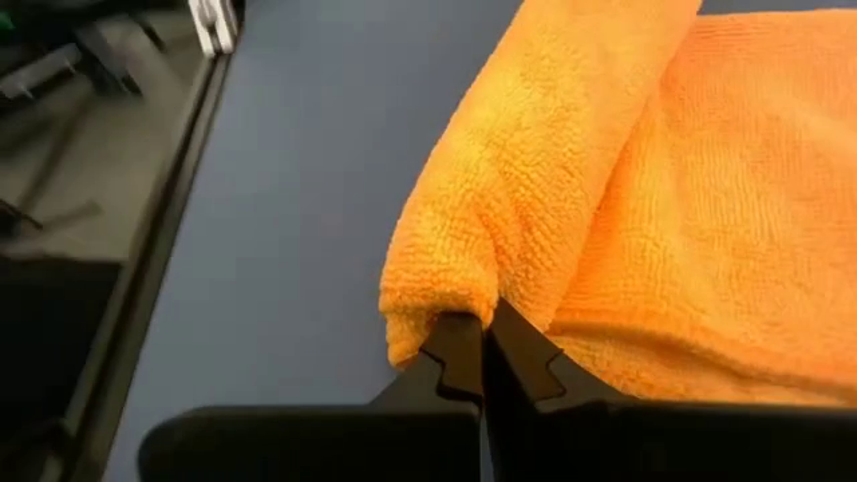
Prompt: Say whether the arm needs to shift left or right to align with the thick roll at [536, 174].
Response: Right

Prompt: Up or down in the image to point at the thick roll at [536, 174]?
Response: Up

